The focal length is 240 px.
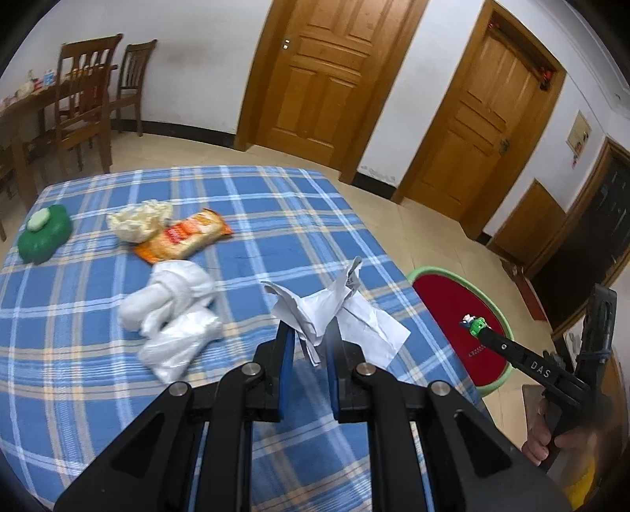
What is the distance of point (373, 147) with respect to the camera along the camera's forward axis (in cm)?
160.6

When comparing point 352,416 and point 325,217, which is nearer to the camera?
point 352,416

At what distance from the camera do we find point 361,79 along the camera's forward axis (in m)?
1.416

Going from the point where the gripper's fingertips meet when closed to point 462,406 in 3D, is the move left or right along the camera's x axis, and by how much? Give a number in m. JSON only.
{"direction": "right", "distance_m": 0.046}

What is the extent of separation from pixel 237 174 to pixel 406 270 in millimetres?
1141

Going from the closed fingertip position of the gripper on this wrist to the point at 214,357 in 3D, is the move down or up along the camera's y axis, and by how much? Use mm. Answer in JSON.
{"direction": "down", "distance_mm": 42}

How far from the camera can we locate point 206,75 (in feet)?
4.275

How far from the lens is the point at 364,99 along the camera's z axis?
59.87 inches

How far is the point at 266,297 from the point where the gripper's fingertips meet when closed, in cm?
10.7

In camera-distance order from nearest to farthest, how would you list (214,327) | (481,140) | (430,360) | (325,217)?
1. (214,327)
2. (430,360)
3. (325,217)
4. (481,140)

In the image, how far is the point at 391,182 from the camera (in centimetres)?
177.4

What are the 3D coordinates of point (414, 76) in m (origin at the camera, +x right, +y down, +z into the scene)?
(0.687, -1.247, 1.171)

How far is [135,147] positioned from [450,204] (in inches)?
113.35

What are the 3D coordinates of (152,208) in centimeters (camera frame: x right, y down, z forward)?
(-16.1, -5.3, 20.2)

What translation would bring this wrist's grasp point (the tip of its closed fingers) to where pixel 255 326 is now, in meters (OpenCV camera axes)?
(-0.049, 0.022, 0.072)

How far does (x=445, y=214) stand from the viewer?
2115 millimetres

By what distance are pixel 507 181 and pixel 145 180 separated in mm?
2405

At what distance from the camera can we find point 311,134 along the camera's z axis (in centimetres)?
179.5

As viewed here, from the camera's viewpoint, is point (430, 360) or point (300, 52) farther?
point (300, 52)

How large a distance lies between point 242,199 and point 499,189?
2283mm

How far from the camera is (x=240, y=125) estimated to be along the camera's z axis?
5.242 feet

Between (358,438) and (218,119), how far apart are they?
204.8 centimetres

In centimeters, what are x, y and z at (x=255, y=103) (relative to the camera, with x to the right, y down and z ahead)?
(-42.9, -119.8, 152.4)

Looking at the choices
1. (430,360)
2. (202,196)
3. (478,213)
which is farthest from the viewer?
(478,213)

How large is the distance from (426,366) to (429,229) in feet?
5.853

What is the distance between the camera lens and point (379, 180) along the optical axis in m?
1.775

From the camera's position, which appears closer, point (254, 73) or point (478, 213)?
point (254, 73)
